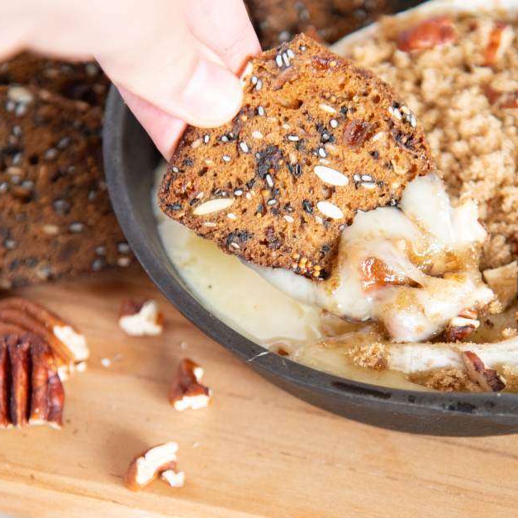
Input: How much is the width of the seeded cracker near (297, 159)?
[a] 27 mm
[b] 44 mm
Output: [b]
Input: What depth does the camera see the seeded cracker near (297, 159) at?
[a] 274 mm
[b] 532 mm
Output: [a]
